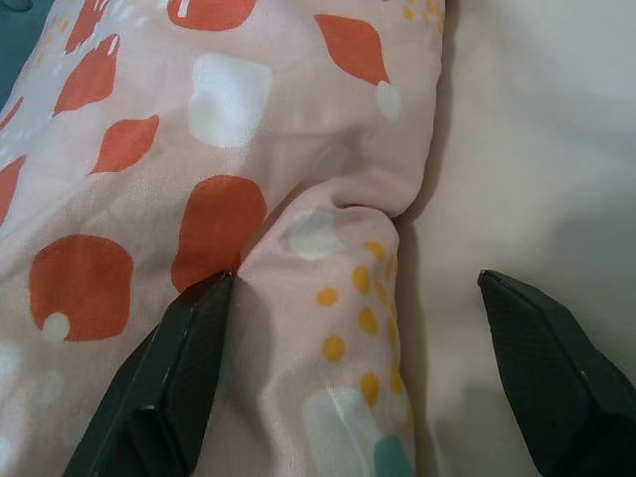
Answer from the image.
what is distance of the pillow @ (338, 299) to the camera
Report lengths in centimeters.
Estimated at 10.0 centimeters.

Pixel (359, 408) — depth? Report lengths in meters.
Close to 0.091 meters.

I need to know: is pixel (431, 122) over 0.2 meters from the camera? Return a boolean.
false

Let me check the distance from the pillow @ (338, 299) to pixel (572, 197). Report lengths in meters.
Estimated: 0.074 meters.

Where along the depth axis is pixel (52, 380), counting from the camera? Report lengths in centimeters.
Approximately 8.0 centimeters.

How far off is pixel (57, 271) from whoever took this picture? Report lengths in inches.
3.4 inches or so.

